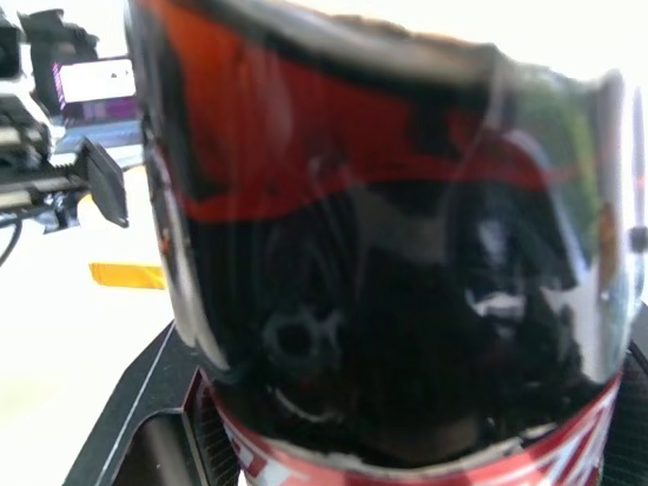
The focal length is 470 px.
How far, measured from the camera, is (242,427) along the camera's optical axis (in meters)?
0.060

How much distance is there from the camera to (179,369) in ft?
0.217

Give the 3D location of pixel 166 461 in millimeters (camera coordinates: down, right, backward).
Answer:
(30, -21, -62)

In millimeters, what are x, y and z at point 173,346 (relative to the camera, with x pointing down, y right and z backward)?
(16, -22, -69)

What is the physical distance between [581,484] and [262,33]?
0.230ft

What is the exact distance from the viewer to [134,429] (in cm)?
5.8

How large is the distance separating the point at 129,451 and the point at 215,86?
0.045 m

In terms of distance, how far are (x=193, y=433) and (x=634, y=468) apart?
0.198ft

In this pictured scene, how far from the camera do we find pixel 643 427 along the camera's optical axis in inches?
2.41

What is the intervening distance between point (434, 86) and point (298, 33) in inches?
0.63

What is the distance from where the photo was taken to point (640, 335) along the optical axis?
64mm

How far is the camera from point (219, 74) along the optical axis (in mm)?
52

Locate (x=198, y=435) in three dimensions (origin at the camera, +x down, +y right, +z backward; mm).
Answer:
(27, -17, -64)

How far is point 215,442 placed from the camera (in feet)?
0.215

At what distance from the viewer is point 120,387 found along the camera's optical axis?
6.3 centimetres

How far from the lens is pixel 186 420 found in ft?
0.204

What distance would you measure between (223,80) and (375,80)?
1.7 cm
